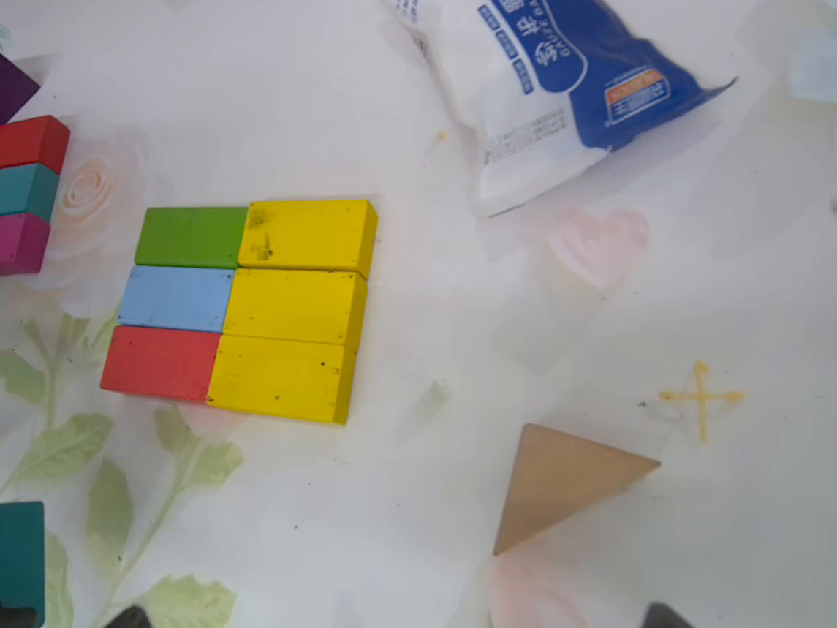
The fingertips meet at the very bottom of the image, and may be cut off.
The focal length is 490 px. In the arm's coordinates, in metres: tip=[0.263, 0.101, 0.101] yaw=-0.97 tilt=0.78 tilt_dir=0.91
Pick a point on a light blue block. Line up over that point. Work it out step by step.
Light blue block: pixel (175, 298)
Where the gripper would land: (469, 561)
Offset right in the image ≈ -0.134 m
Offset up in the image ≈ 0.105 m
Image right, in the arm's axes = (cos(yaw), sin(yaw)) = (cos(-0.97), sin(-0.97)) = (0.565, -0.825)
Image up, in the arm's axes = (-sin(yaw), cos(yaw)) = (0.825, 0.565)
Move = offset right · image right + offset up · image up = -0.134 · (0.565, -0.825) + 0.105 · (0.825, 0.565) = (0.011, 0.170) m
New position = tip + move = (0.263, 0.101) + (0.011, 0.170) = (0.274, 0.271) m
Length of the move = √(0.011² + 0.170²) = 0.170 m
Lined up before moving (within 0.02 m)? 0.170 ≥ 0.02, so no
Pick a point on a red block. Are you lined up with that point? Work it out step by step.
Red block: pixel (158, 360)
Where the gripper would land: (469, 561)
Offset right in the image ≈ -0.139 m
Offset up in the image ≈ 0.077 m
Image right, in the arm's axes = (cos(yaw), sin(yaw)) = (cos(-0.97), sin(-0.97)) = (0.565, -0.825)
Image up, in the arm's axes = (-sin(yaw), cos(yaw)) = (0.825, 0.565)
Move = offset right · image right + offset up · image up = -0.139 · (0.565, -0.825) + 0.077 · (0.825, 0.565) = (-0.015, 0.158) m
New position = tip + move = (0.263, 0.101) + (-0.015, 0.158) = (0.248, 0.259) m
Length of the move = √((-0.015)² + 0.158²) = 0.159 m
Lined up (within 0.02 m)? 0.159 ≥ 0.02, so no
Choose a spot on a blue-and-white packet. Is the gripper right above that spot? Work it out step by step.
Blue-and-white packet: pixel (540, 41)
Where the gripper would land: (469, 561)
Offset right in the image ≈ 0.039 m
Offset up in the image ≈ 0.179 m
Image right, in the arm's axes = (cos(yaw), sin(yaw)) = (cos(-0.97), sin(-0.97)) = (0.565, -0.825)
Image up, in the arm's axes = (-sin(yaw), cos(yaw)) = (0.825, 0.565)
Move = offset right · image right + offset up · image up = 0.039 · (0.565, -0.825) + 0.179 · (0.825, 0.565) = (0.170, 0.069) m
New position = tip + move = (0.263, 0.101) + (0.170, 0.069) = (0.433, 0.170) m
Length of the move = √(0.170² + 0.069²) = 0.183 m
Lined up (within 0.02 m)? 0.183 ≥ 0.02, so no
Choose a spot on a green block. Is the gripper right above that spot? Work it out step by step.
Green block: pixel (191, 235)
Where the gripper would land: (469, 561)
Offset right in the image ≈ -0.129 m
Offset up in the image ≈ 0.136 m
Image right, in the arm's axes = (cos(yaw), sin(yaw)) = (cos(-0.97), sin(-0.97)) = (0.565, -0.825)
Image up, in the arm's axes = (-sin(yaw), cos(yaw)) = (0.825, 0.565)
Move = offset right · image right + offset up · image up = -0.129 · (0.565, -0.825) + 0.136 · (0.825, 0.565) = (0.039, 0.183) m
New position = tip + move = (0.263, 0.101) + (0.039, 0.183) = (0.302, 0.284) m
Length of the move = √(0.039² + 0.183²) = 0.187 m
Lined up (within 0.02 m)? 0.187 ≥ 0.02, so no
